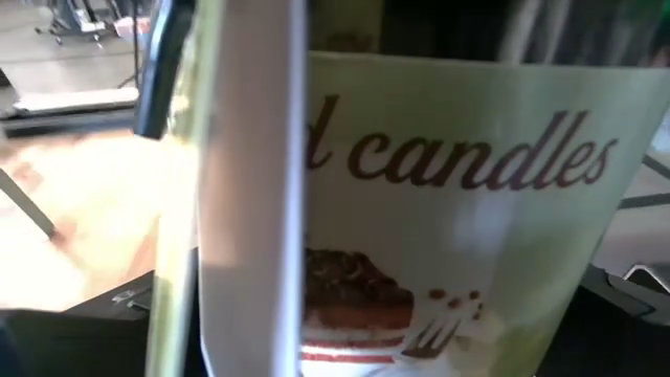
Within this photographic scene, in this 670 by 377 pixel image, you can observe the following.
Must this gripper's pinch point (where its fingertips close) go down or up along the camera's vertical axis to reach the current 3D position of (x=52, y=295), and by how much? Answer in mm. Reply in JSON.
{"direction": "down", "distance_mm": 70}

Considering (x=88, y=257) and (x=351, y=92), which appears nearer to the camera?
(x=351, y=92)

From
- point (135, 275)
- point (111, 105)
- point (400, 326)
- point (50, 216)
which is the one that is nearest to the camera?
point (400, 326)

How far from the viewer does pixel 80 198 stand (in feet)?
1.309

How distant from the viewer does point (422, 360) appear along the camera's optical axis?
2.57 inches

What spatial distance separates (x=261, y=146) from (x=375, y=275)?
0.028 metres

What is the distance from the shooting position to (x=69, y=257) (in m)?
0.321

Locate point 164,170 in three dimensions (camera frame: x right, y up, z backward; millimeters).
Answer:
(-223, 28, -437)

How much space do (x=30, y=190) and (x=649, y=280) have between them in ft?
2.009

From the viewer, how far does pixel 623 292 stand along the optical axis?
0.213 feet

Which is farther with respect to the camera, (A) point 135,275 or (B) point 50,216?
(B) point 50,216

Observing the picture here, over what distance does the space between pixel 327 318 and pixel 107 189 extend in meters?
0.450

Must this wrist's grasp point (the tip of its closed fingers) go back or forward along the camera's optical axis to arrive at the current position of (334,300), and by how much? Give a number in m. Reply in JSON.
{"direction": "back", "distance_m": 0.051}

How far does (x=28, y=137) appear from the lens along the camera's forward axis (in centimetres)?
53.8

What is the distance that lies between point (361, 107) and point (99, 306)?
0.056m

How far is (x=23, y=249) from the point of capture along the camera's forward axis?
0.332m

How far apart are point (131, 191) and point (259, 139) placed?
0.426 metres

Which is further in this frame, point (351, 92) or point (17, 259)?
point (17, 259)

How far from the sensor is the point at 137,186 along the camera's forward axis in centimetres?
41.0

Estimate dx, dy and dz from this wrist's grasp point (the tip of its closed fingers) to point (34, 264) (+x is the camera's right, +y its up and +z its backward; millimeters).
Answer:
(-296, -50, -206)

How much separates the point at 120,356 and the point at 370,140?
0.049 metres

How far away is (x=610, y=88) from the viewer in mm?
45

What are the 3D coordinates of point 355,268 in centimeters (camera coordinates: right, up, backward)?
(0.3, -1.3, -5.7)

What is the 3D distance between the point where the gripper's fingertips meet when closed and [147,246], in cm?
29.4

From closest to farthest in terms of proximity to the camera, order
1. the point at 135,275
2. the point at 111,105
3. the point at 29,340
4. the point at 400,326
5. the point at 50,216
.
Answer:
the point at 29,340 < the point at 400,326 < the point at 135,275 < the point at 50,216 < the point at 111,105

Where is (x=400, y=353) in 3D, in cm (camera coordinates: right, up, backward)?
(1.2, -3.1, -6.4)

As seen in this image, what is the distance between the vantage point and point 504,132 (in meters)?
0.047
